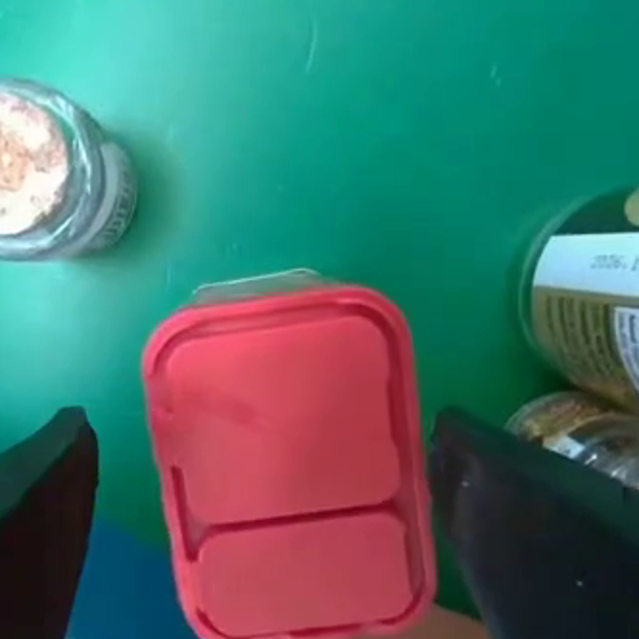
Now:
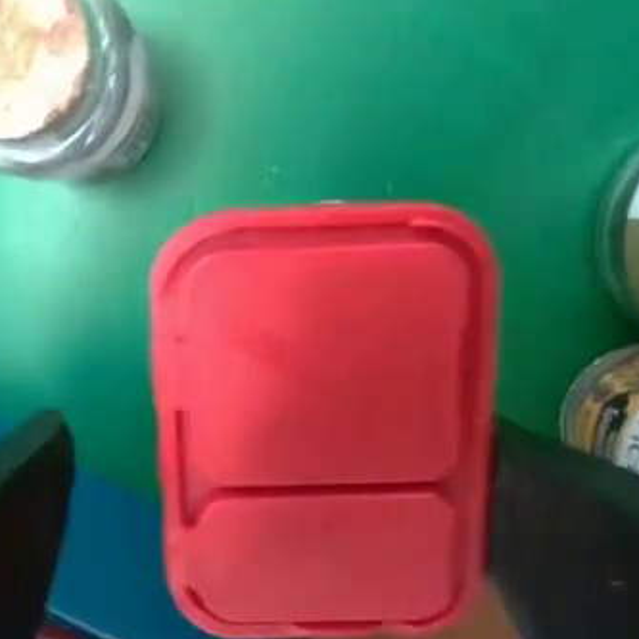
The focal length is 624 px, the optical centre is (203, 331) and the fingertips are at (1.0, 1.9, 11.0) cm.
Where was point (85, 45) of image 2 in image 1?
[65, 163]
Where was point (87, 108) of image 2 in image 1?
[68, 209]
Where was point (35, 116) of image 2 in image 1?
[26, 217]
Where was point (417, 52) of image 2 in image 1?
[355, 147]
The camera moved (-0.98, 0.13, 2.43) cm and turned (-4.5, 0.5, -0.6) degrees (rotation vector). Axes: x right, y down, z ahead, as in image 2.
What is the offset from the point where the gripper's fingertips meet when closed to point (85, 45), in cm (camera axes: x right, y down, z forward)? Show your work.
In image 1: (65, 163)
Lens distortion: small
With the camera's turn undone = (65, 163) rotated by (4.5, -0.5, 0.6) degrees = (58, 107)
Disparity in y = 107 - 45 = 62 px
Pixels from centre = 107 - 331 = -224 px
Depth = (focal length * move down - pixels from centre * move ahead) / disparity = (624 * 0.13 - (-224) * 2.43) / 62 = (81.12 - (-544.32)) / 62 = 625.44 / 62 = 10.1 cm
Right of the camera = (x - centre x) * depth / focal length = (85 - 203) * 10.1 / 624 = -1.9 cm
Down from the camera = (y - centre y) * depth / focal length = (45 - 331) * 10.1 / 624 = -4.6 cm
From the fingertips = (right, down, depth) - fingertips = (-1.9, -4.6, 10.1) - (1.0, 1.9, 11.0) = (-2.9, -6.5, -0.9) cm
Would the fingertips close on that exact spot? no
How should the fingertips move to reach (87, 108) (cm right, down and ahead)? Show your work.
In image 1: (68, 209)
Lens distortion: small
With the camera's turn undone = (68, 209) rotated by (4.5, -0.5, 0.6) degrees = (61, 155)
Disparity in y = 155 - 108 = 47 px
Pixels from centre = 155 - 331 = -176 px
Depth = (focal length * move down - pixels from centre * move ahead) / disparity = (624 * 0.13 - (-176) * 2.43) / 47 = (81.12 - (-427.68)) / 47 = 508.8 / 47 = 10.8 cm
Right of the camera = (x - centre x) * depth / focal length = (87 - 203) * 10.8 / 624 = -2.0 cm
Down from the camera = (y - centre y) * depth / focal length = (108 - 331) * 10.8 / 624 = -3.9 cm
From the fingertips = (right, down, depth) - fingertips = (-2.0, -3.9, 10.8) - (1.0, 1.9, 11.0) = (-3.0, -5.8, -0.2) cm
Would the fingertips close on that exact spot? no
